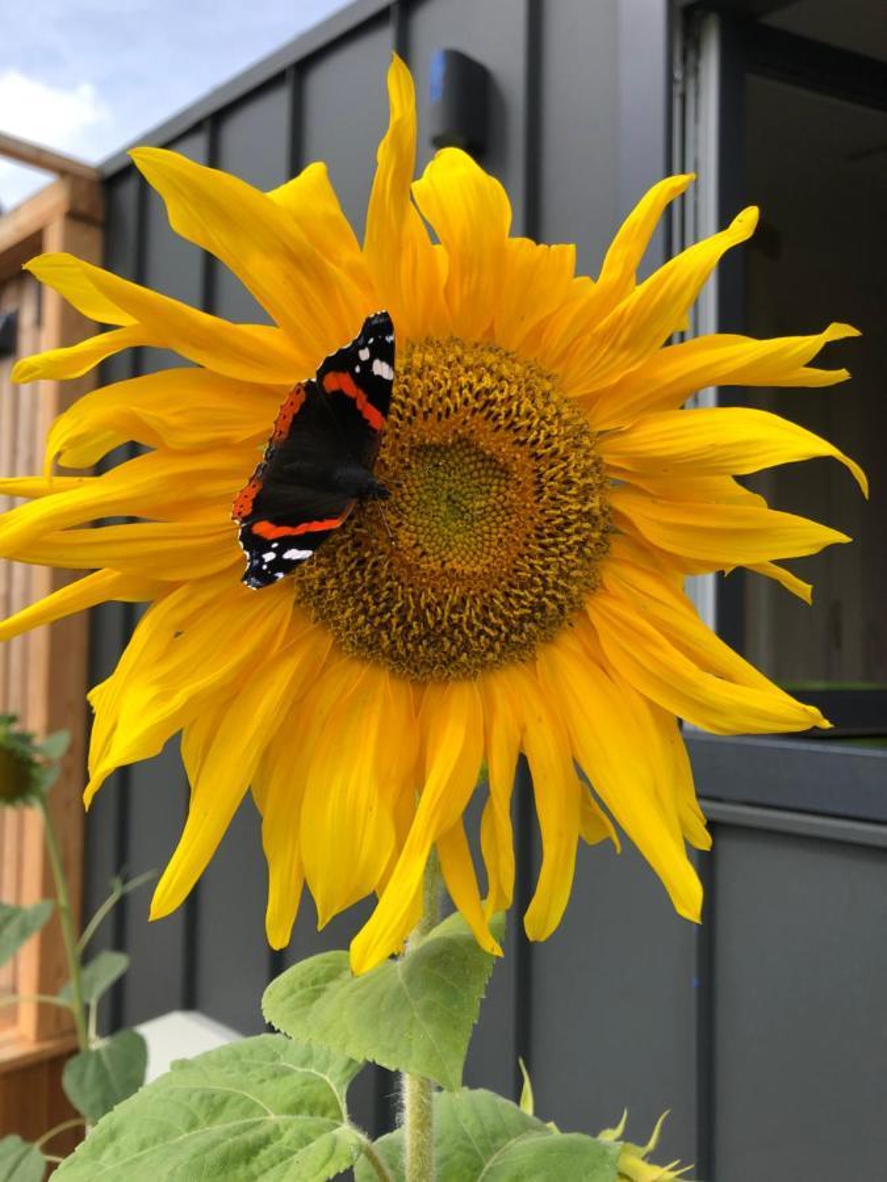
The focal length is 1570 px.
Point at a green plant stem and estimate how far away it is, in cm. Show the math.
Position in the image: (66, 926)
Opposite edges: (40, 797), (84, 1050)
Size in the image = √((84 - 40)² + (1050 - 797)²) = 257 px
Actual size ≈ 12.8 cm
Depth = focal length × actual size / size in the image = 1570 × 12.8 / 257 = 78.2 cm
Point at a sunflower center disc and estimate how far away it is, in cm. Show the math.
Position in the image: (467, 520)
Opposite edges: (401, 673), (532, 365)
Size in the image = √((532 - 401)² + (673 - 365)²) = 335 px
Actual size ≈ 7.1 cm
Depth = focal length × actual size / size in the image = 1570 × 7.1 / 335 = 33.3 cm
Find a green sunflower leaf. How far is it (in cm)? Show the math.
Position in the image: (390, 1004)
Opposite edges: (267, 1017), (482, 993)
Size in the image = √((482 - 267)² + (1017 - 993)²) = 216 px
Actual size ≈ 4.3 cm
Depth = focal length × actual size / size in the image = 1570 × 4.3 / 216 = 31.3 cm
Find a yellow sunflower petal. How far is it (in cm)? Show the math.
Position in the image: (287, 789)
Opposite edges: (273, 947), (308, 629)
Size in the image = √((308 - 273)² + (947 - 629)²) = 320 px
Actual size ≈ 6.6 cm
Depth = focal length × actual size / size in the image = 1570 × 6.6 / 320 = 32.4 cm
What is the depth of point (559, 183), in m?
0.85
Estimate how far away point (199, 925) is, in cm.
116.8
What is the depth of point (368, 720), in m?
0.33
